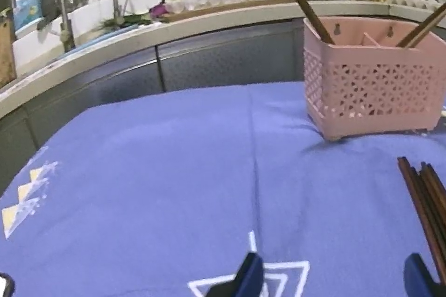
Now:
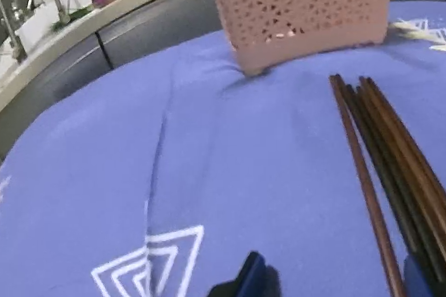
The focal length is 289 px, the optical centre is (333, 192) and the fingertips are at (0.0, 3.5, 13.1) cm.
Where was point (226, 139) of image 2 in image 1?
[318, 195]
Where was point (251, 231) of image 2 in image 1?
[347, 272]
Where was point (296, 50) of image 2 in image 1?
[369, 127]
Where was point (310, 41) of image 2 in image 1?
[382, 122]
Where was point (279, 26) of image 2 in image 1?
[362, 105]
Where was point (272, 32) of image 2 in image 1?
[356, 109]
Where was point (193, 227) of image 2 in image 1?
[300, 261]
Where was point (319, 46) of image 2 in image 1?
[387, 127]
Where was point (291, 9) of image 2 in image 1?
[375, 93]
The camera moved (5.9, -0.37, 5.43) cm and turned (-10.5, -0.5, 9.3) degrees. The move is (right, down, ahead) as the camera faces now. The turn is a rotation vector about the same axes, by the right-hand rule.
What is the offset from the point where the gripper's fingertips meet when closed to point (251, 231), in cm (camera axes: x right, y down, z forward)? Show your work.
In image 1: (347, 272)
Lens distortion: small
Without the rotation = (347, 272) rotated by (10.5, 0.5, -9.3) degrees = (357, 214)
Disparity in x = 357 − 251 = 106 px
Pixels from centre = 357 − 333 = 24 px
Depth = (focal length × move right − pixels from centre × move ahead) ÷ disparity = (289 × 5.9 − 24 × 5.43) ÷ 106 = (1705.1 − 130.32) ÷ 106 = 1574.78 ÷ 106 = 14.9 cm
Right of the camera ≈ -4.4 cm
Down from the camera ≈ 2.1 cm
Offset = (right, down, depth) − fingertips = (-4.4, 2.1, 14.9) − (0.0, 3.5, 13.1) = (-4.4, -1.4, 1.8) cm
Between the fingers? no
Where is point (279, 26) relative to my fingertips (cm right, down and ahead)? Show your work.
In image 1: (362, 105)
Lens distortion: too large to triangulate
Depth by eye ≈ 21.3 cm
Right of the camera ≈ -4.6 cm
Down from the camera ≈ -14.1 cm
Offset = (right, down, depth) − fingertips = (-4.6, -14.1, 21.3) − (0.0, 3.5, 13.1) = (-4.6, -17.6, 8.2) cm
Between the fingers? no
